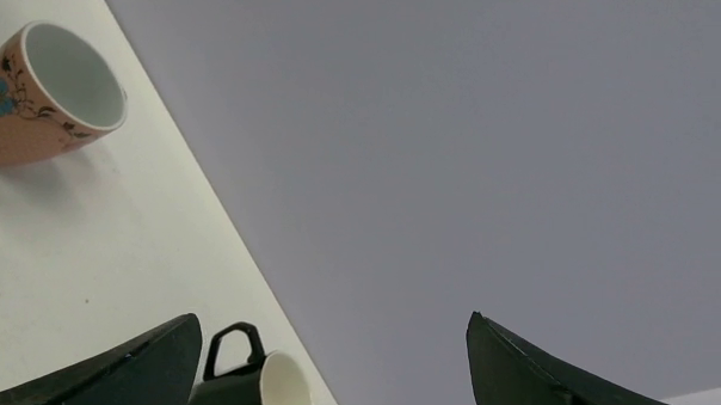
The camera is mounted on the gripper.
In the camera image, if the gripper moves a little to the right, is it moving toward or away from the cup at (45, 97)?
away from

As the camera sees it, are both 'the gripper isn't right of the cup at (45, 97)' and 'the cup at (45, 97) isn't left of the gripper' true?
no

